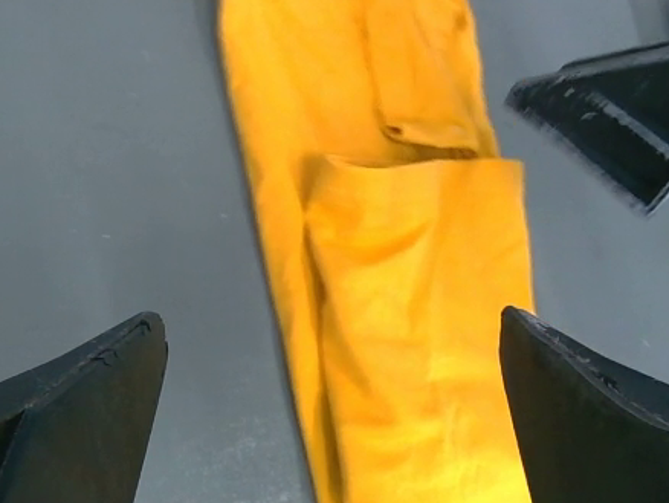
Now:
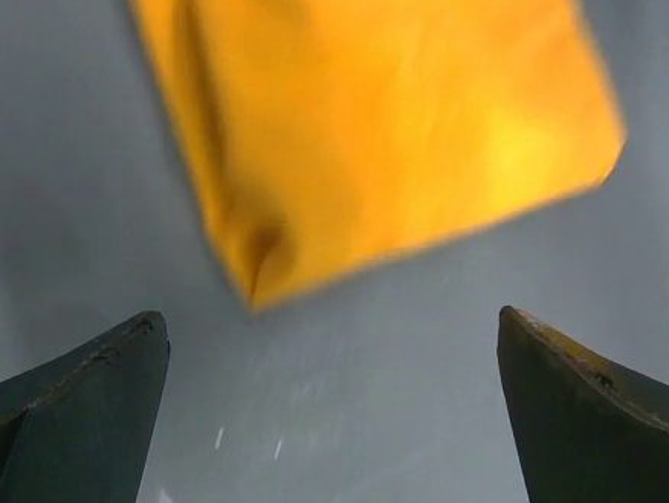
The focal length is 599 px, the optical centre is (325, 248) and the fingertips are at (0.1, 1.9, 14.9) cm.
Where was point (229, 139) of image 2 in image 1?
[345, 485]
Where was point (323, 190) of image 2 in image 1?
out of view
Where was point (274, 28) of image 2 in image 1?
[373, 418]
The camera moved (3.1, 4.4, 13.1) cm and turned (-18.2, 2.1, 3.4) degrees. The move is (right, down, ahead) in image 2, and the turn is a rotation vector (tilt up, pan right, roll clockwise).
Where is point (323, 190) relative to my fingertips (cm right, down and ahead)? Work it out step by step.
In image 1: out of view, so can't triangulate
Depth by eye ≈ 16.8 cm
Right of the camera = (x − centre x) × depth / focal length = (323 − 325) × 16.8 / 599 = -0.1 cm
Down from the camera = (y − centre y) × depth / focal length = (190 − 248) × 16.8 / 599 = -1.6 cm
Offset = (right, down, depth) − fingertips = (-0.1, -1.6, 16.8) − (0.1, 1.9, 14.9) = (-0.2, -3.5, 1.9) cm
Would the fingertips close on that exact spot? no
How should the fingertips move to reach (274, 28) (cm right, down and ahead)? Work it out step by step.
In image 1: (373, 418)
Lens distortion: small
With the camera's turn undone = (373, 418) rotated by (18.2, -2.1, -3.4) degrees = (353, 221)
Parallax in y = 221 − 28 = 193 px
Pixels from centre = 221 − 248 = -27 px
Depth = (focal length × move down − pixels from centre × move ahead) / parallax = (599 × 4.4 − (-27) × 13.1) / 193 = (2635.6 − (-353.7)) / 193 = 2989.3 / 193 = 15.5 cm
Right of the camera = (x − centre x) × depth / focal length = (274 − 325) × 15.5 / 599 = -1.3 cm
Down from the camera = (y − centre y) × depth / focal length = (28 − 248) × 15.5 / 599 = -5.7 cm
Offset = (right, down, depth) − fingertips = (-1.3, -5.7, 15.5) − (0.1, 1.9, 14.9) = (-1.4, -7.6, 0.6) cm
Would the fingertips close on that exact spot? no
